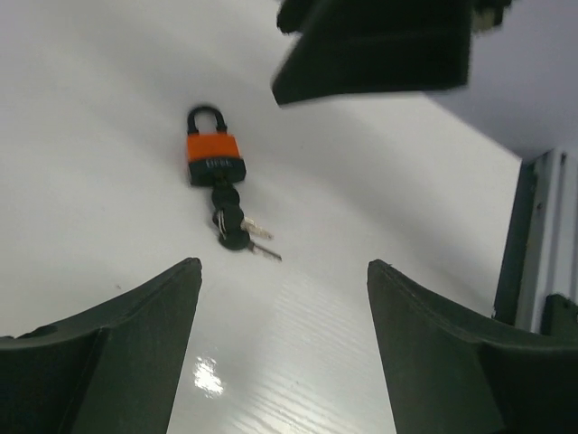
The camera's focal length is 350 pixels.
Operator: How broad is the padlock at (215, 160)? Use a full sentence.
Robot: The real width of the padlock at (215, 160) is roughly 4.0 centimeters.
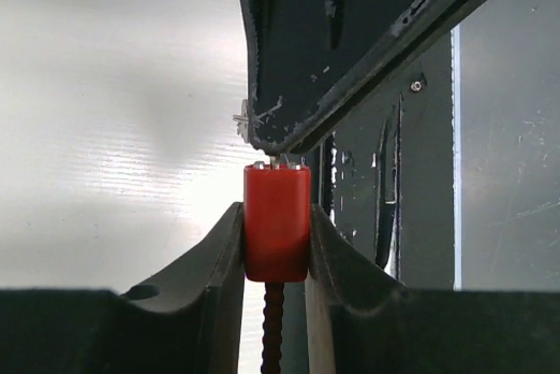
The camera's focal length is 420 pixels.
Operator: How broad is the red lock at (276, 189)? Use a full sentence.
Robot: The real width of the red lock at (276, 189) is roughly 1.7 centimeters.
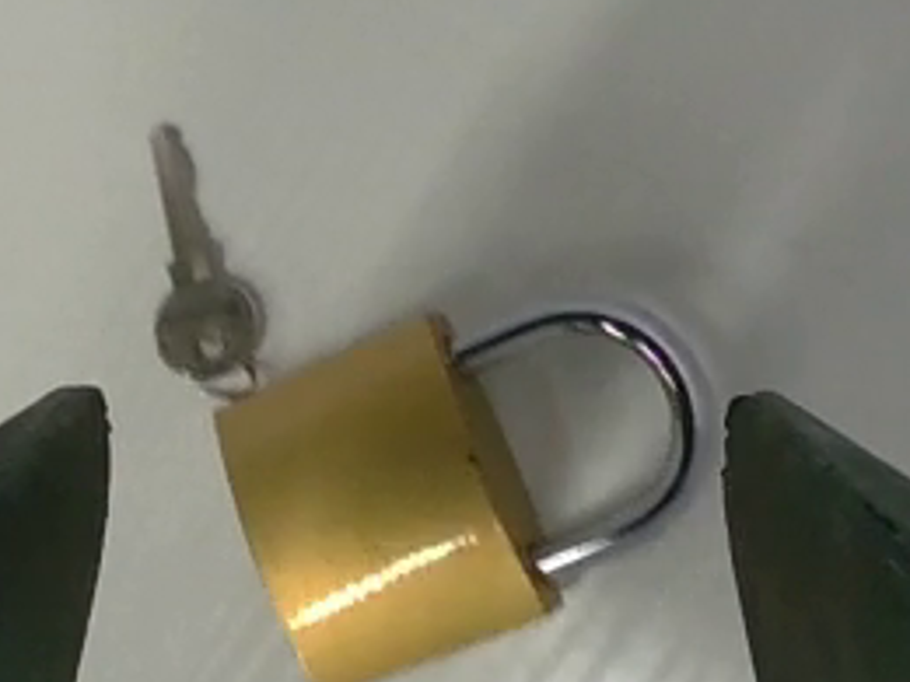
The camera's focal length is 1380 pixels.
Operator: How broad is the brass padlock at (397, 543)? Use a full sentence.
Robot: The real width of the brass padlock at (397, 543) is roughly 4.6 centimeters.
